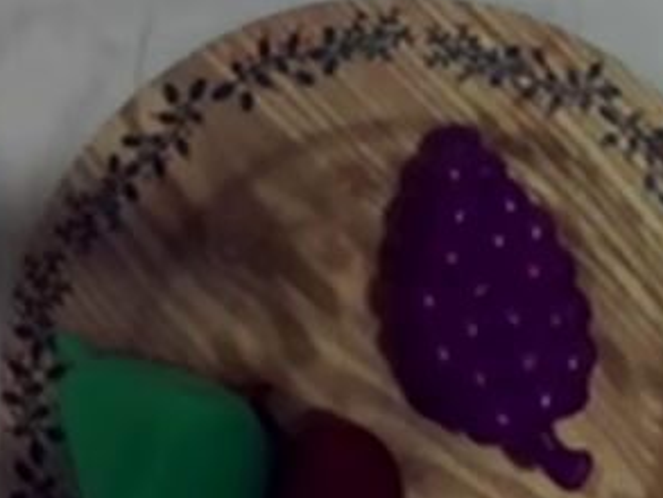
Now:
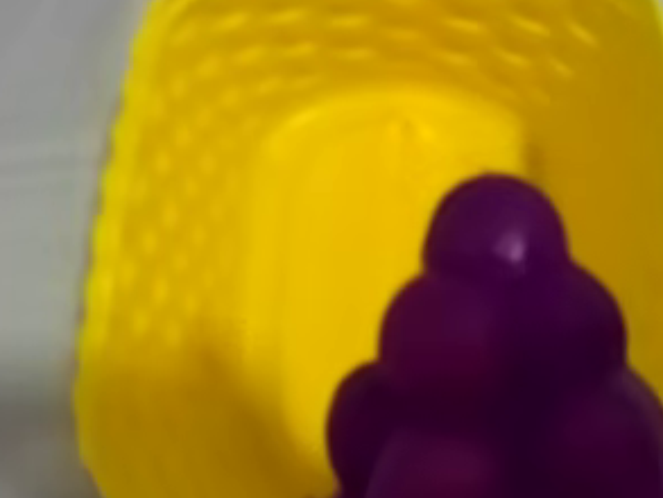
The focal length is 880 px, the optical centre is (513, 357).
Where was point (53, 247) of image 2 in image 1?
out of view
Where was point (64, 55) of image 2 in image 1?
out of view
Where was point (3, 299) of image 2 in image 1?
out of view
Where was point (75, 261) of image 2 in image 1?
out of view
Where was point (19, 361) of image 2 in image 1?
out of view
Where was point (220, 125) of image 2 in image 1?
out of view
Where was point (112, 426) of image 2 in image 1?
out of view
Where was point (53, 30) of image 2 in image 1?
out of view
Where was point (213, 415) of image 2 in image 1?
out of view
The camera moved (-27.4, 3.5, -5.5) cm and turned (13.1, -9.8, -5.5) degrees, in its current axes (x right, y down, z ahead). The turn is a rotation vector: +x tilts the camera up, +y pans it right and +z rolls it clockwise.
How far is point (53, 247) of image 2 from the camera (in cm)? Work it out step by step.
Match in image 1: out of view, so can't triangulate
Estimated depth ≈ 36.8 cm
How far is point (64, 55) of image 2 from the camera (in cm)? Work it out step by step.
Match in image 1: out of view, so can't triangulate
Estimated depth ≈ 38.9 cm
